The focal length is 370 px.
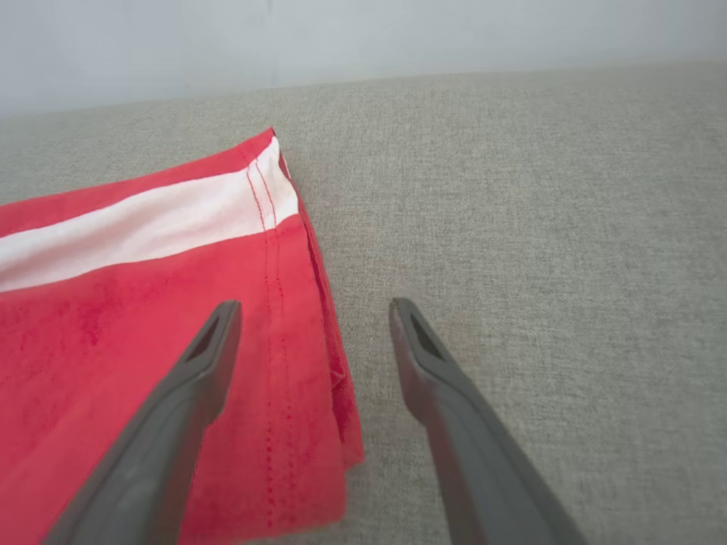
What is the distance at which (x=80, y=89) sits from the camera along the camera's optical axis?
40.2 centimetres

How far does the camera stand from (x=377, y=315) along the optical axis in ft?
0.444

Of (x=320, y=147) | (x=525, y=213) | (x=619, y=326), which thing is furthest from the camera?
(x=320, y=147)

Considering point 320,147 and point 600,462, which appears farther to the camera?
point 320,147

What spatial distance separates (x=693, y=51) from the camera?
33.5 cm

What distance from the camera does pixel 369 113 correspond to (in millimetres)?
216

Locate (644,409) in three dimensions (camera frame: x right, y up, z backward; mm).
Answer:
(82, -40, -109)

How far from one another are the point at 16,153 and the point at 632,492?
15.96 inches

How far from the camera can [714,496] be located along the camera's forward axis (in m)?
0.095

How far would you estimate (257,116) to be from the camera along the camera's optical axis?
0.763 ft

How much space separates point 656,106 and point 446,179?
109mm

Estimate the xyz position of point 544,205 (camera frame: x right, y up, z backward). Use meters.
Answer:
(0.072, 0.027, -0.156)

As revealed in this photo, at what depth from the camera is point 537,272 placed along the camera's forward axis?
0.455 feet

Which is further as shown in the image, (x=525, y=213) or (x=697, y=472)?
(x=525, y=213)

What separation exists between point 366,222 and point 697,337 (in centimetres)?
12.0

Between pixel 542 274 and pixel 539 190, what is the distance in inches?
1.68

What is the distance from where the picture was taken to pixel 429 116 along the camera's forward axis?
0.675 feet

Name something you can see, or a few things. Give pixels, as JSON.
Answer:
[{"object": "shorts", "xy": [70, 340]}]
